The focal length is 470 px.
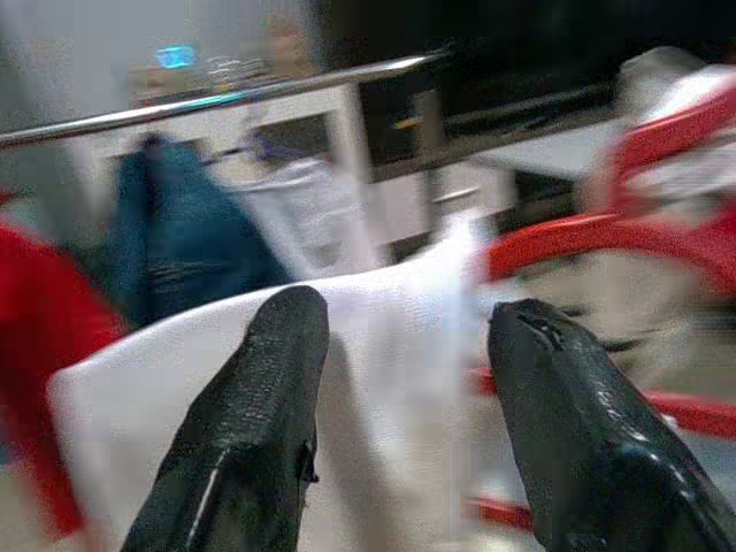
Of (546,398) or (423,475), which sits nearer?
(546,398)

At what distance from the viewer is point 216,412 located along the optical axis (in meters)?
0.062

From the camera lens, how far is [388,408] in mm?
106

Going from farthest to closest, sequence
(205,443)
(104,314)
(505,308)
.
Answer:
(104,314), (505,308), (205,443)

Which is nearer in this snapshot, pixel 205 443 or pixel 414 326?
pixel 205 443

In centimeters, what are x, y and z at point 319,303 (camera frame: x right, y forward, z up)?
(-1.1, 9.8, -0.5)

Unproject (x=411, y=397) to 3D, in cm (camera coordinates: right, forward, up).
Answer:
(0.9, 10.4, -2.6)

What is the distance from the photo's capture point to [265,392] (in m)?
0.064

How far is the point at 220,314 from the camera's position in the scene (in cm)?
11.9

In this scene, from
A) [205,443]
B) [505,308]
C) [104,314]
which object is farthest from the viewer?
[104,314]

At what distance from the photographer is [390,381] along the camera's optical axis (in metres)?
0.106

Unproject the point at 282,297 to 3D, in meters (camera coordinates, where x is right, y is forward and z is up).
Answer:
(-0.018, 0.093, -0.004)

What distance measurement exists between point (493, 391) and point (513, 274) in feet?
0.088

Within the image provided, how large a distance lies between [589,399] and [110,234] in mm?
747

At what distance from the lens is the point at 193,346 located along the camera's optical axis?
0.392 feet

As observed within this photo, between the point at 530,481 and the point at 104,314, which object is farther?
the point at 104,314

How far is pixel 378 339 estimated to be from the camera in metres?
0.107

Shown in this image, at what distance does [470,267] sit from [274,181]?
0.620m

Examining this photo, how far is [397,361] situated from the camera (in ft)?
0.345

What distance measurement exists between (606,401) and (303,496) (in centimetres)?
4.6

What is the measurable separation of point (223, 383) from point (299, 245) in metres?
0.653

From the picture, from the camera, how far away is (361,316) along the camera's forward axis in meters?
0.109

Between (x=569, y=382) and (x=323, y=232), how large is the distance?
0.629 meters
